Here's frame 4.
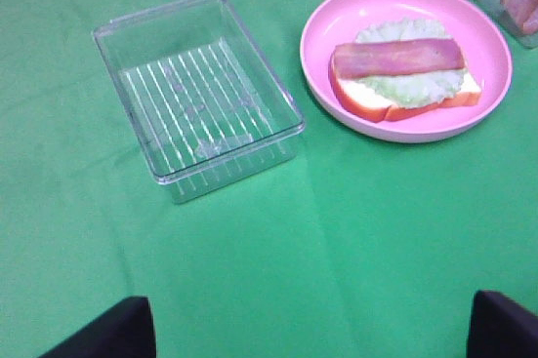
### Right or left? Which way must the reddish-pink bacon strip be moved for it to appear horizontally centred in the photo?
Left

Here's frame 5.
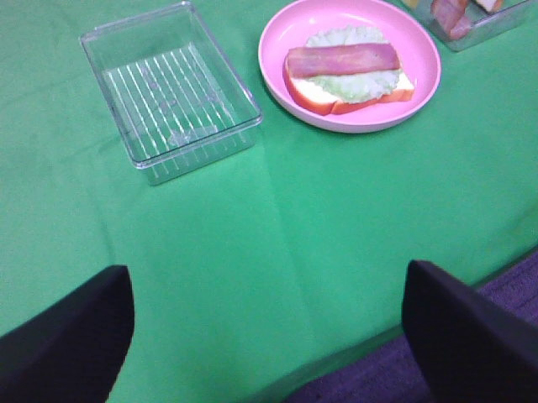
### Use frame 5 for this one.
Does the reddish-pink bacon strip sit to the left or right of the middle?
Right

